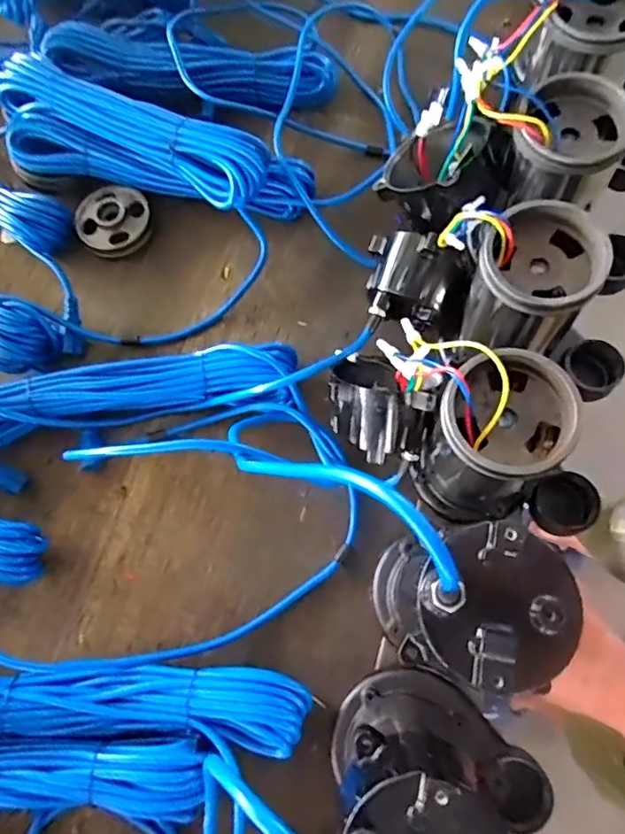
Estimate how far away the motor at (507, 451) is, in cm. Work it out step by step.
Opposite edges: (496, 350), (496, 520)
Physical size: about 13.5 cm
Size in the image = 520 - 350 = 170 px
Focal length: about 550 px
Distance from the camera = focal length * physical size / size in the image = 550 * 13.5 / 170 = 43.7 cm
